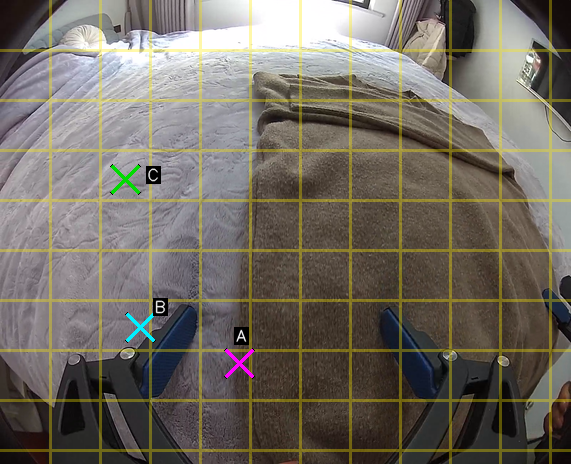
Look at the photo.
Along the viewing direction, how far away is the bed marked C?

0.154 metres

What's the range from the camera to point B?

0.097 metres

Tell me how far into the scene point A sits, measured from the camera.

0.093 metres

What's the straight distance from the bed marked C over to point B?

0.136 metres

